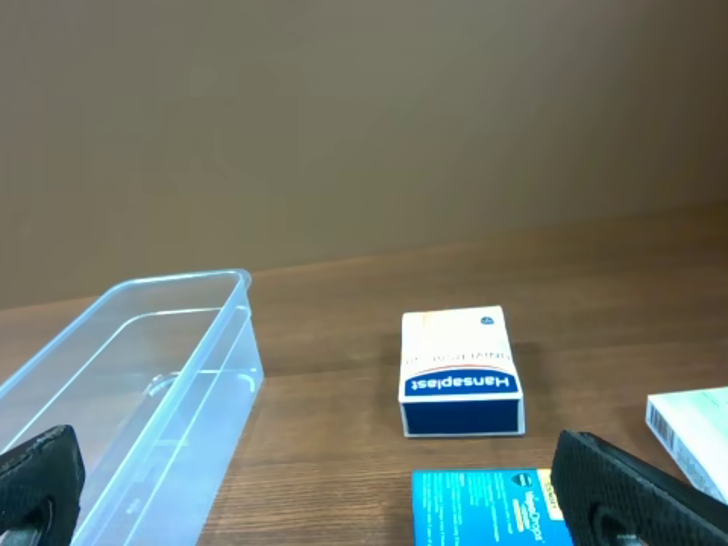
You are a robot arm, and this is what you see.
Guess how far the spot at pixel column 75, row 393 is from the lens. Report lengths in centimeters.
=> 34.9 centimeters.
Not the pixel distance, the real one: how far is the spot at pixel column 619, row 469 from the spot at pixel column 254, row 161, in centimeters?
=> roughly 54.5 centimeters
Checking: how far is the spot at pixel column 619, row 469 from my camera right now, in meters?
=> The spot at pixel column 619, row 469 sits about 0.079 meters away.
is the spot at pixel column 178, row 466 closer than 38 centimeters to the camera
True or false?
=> True
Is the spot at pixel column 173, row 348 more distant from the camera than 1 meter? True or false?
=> False
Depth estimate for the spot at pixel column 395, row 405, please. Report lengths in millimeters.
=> 376 millimeters.
